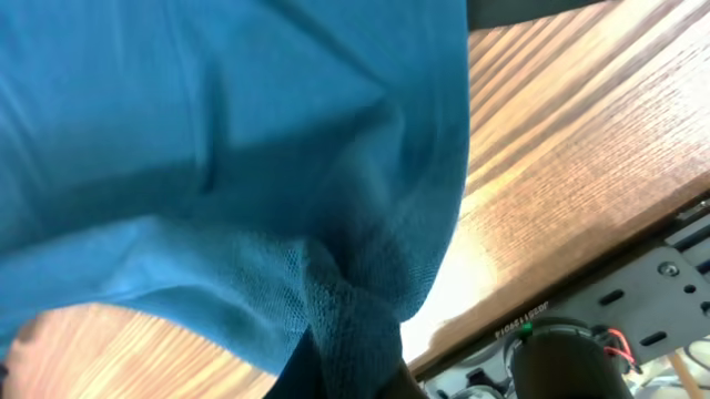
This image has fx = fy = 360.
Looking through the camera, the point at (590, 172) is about 9 inches away.
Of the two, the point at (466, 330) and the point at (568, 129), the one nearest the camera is the point at (568, 129).
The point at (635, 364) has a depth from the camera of 9 inches.
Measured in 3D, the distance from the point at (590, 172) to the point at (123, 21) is 14 inches.
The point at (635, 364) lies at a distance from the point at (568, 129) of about 6 inches.
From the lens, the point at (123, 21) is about 11 inches away.
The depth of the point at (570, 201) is 9 inches.
